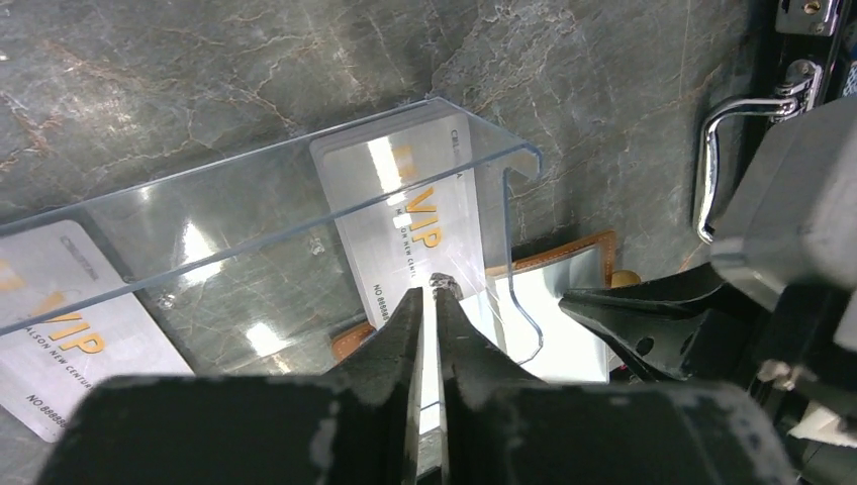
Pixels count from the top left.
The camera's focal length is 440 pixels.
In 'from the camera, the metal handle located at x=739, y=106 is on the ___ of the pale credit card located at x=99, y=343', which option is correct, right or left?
right

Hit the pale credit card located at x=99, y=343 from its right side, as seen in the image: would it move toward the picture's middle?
no

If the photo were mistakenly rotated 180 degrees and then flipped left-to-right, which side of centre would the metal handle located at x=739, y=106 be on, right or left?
right

